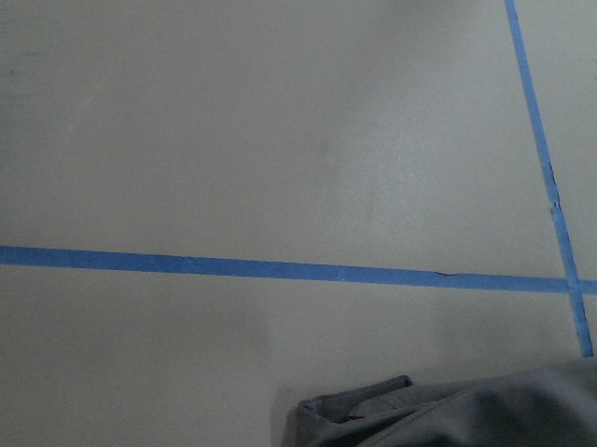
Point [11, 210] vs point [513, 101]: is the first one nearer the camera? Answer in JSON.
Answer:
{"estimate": true}
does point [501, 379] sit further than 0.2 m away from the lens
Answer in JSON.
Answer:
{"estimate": true}
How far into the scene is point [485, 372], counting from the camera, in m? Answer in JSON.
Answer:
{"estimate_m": 0.265}
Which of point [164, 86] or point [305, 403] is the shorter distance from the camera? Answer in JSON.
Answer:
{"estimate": "point [305, 403]"}
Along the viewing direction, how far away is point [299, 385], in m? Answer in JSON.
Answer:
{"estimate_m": 0.241}
